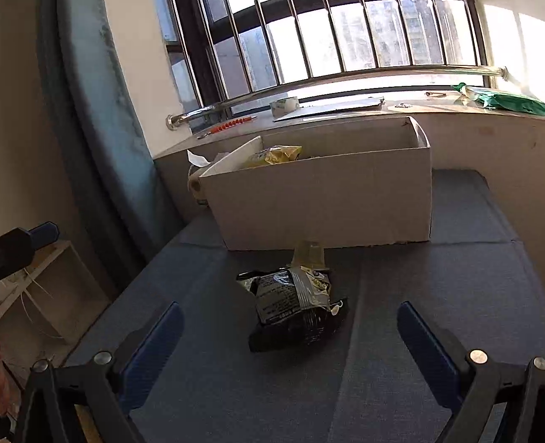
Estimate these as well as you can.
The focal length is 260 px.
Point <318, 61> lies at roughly 32.1 in from the camera.
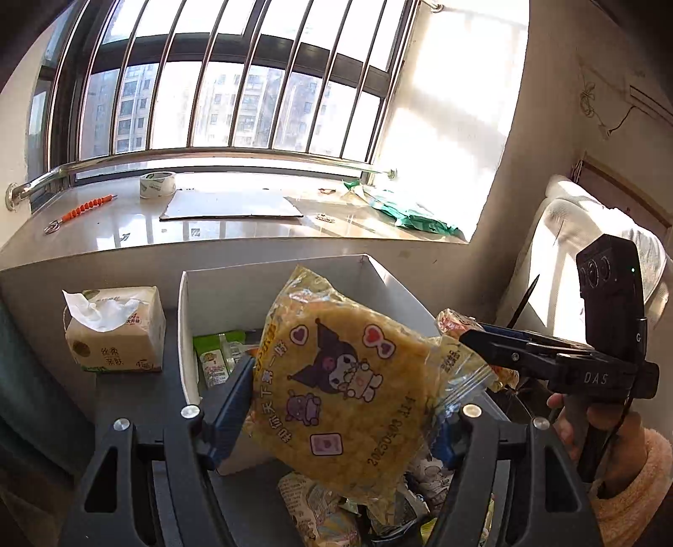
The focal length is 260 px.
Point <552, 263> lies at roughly 20.5 in from the camera.
